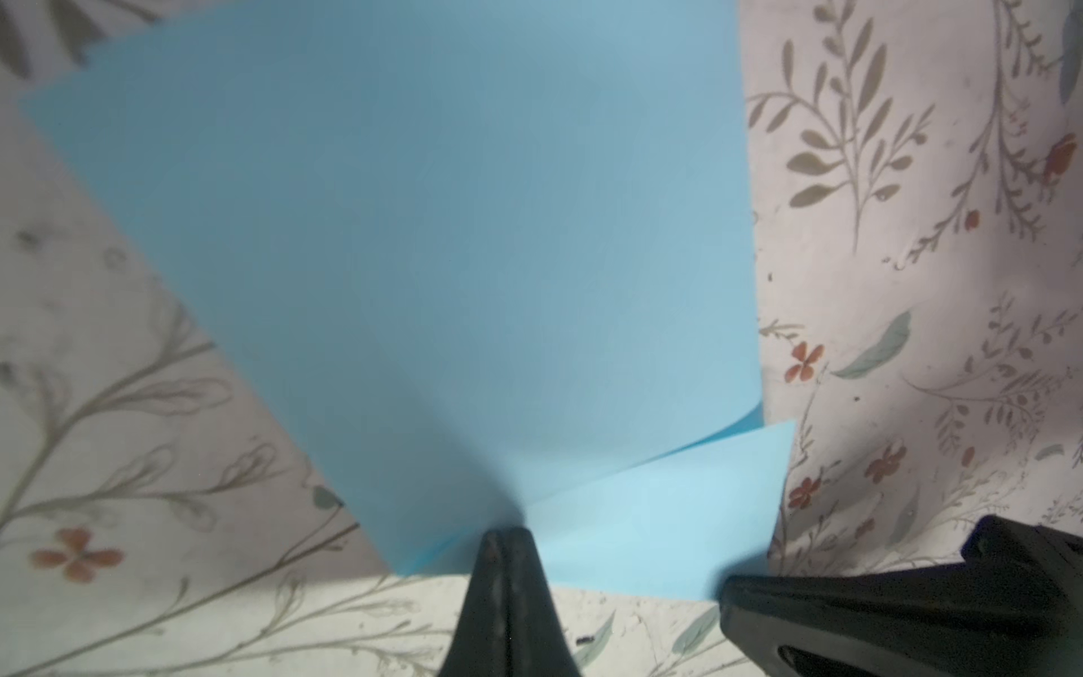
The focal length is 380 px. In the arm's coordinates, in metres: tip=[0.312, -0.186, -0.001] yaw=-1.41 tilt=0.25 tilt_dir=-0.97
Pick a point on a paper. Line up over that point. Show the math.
Paper: at (532, 348)
Going straight down, the gripper lands at: (503, 544)
Error right in the picture ~ 0.006 m
Error up in the picture ~ 0.051 m
Picture right, in the arm's axes = (cos(yaw), sin(yaw)) = (cos(-1.41), sin(-1.41)) = (0.160, -0.987)
Picture up, in the arm's axes = (-sin(yaw), cos(yaw)) = (0.987, 0.160)
Move = error right * picture right + error up * picture up = 0.006 * (0.160, -0.987) + 0.051 * (0.987, 0.160) = (0.051, 0.002) m
Goal = tip + move = (0.312, -0.186) + (0.051, 0.002) = (0.363, -0.184) m
Length of the move = sqrt(0.051**2 + 0.002**2) = 0.051 m
Already lined up (within 0.02 m)? 0.051 >= 0.02, so no
